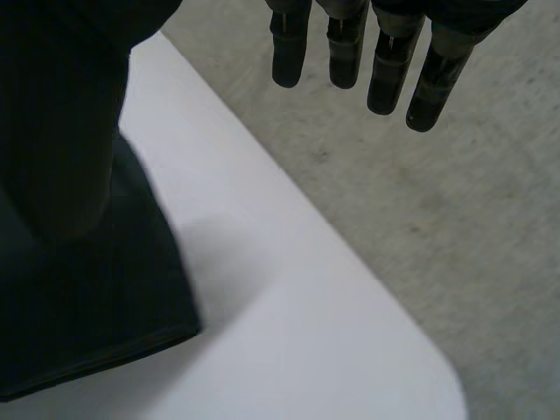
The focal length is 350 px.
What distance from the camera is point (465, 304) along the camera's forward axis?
1.873 ft

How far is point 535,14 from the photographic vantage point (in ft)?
1.544

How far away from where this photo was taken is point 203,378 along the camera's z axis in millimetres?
224

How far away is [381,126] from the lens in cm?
57.0

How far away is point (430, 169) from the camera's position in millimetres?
554

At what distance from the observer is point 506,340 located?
55.8 centimetres

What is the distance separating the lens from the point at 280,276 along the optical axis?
1.248 ft

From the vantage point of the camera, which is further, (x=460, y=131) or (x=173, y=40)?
(x=173, y=40)

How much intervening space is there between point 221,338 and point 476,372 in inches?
21.02

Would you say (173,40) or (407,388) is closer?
(407,388)

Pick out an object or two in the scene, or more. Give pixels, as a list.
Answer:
- shorts [96, 316]

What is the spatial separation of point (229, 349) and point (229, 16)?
0.588 metres

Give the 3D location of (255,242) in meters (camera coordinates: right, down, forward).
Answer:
(-0.025, 0.040, 0.391)

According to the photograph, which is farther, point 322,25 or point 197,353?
point 322,25

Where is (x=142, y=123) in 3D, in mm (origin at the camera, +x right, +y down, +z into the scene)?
(-155, -96, 397)

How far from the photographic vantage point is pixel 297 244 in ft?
1.551

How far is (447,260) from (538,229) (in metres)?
0.135

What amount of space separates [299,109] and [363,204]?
20.2cm
